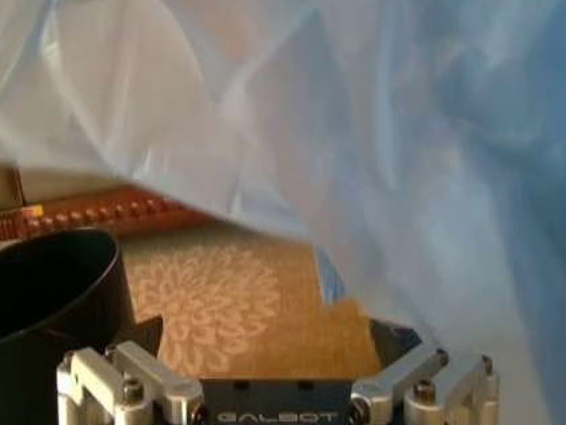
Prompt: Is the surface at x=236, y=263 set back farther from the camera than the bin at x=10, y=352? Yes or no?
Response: Yes

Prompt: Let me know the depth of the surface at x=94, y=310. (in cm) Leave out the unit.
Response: 41.0

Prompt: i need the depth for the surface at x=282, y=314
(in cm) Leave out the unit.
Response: 82.4

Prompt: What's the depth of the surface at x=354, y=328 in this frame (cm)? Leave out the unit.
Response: 75.8

